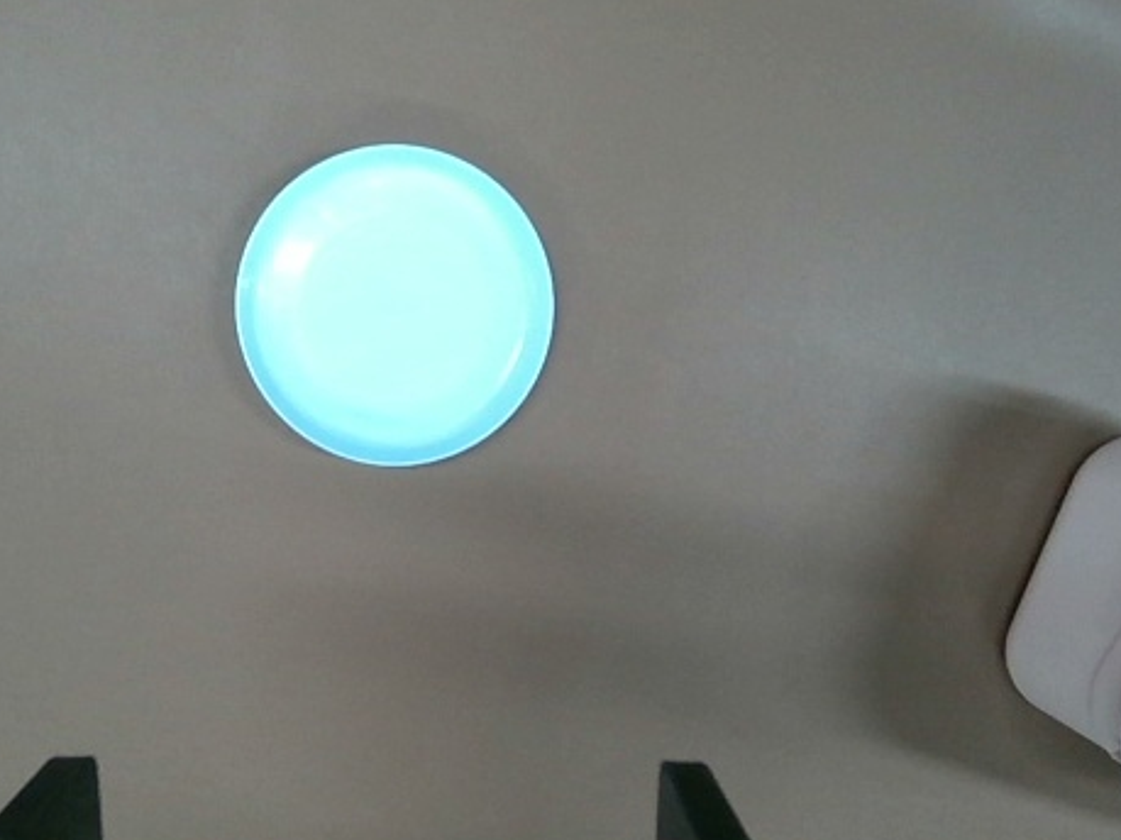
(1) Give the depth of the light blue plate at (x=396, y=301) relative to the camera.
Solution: I'd estimate 22.1 in.
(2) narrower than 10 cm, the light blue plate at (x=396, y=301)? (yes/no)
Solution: No.
